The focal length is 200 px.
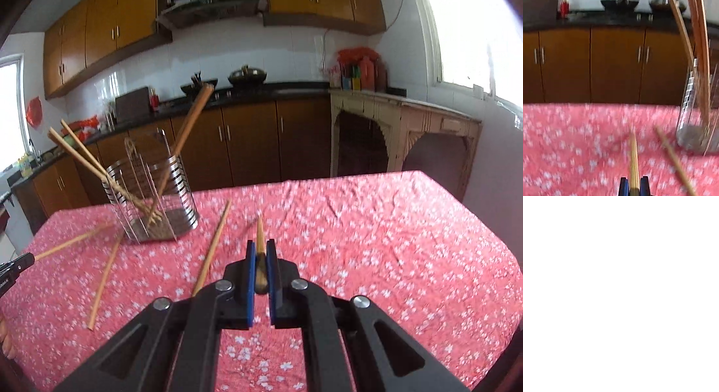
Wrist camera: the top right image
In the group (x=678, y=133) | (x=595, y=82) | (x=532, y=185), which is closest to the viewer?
(x=532, y=185)

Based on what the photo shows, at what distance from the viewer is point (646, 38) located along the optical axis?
1351 millimetres

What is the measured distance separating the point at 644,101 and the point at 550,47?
0.83 metres

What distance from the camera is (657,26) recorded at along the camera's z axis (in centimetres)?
131.9

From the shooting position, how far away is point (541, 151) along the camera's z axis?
11.23 inches

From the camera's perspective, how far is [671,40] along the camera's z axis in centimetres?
136.0

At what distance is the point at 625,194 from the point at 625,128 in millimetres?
261

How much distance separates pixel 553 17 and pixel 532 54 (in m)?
0.57

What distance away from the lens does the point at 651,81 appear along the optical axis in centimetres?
149.0

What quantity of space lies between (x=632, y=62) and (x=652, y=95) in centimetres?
31.1

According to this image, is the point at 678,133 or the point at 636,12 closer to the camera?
the point at 678,133

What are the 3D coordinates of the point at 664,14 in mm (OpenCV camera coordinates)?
(340, -704, 1518)

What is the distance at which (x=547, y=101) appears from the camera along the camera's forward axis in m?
1.53

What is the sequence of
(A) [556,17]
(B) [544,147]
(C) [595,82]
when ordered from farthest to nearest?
1. (A) [556,17]
2. (C) [595,82]
3. (B) [544,147]

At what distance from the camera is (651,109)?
1.392 ft

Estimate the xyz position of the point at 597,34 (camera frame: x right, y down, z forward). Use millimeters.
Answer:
(-170, -448, 1333)

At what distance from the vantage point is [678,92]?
1.53m

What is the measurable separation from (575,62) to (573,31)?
226 millimetres

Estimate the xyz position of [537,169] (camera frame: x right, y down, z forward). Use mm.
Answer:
(-121, 96, 250)

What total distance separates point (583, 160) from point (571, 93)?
1288 millimetres

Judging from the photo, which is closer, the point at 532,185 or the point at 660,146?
the point at 532,185

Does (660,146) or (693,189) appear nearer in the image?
(693,189)

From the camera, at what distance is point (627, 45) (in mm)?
1371
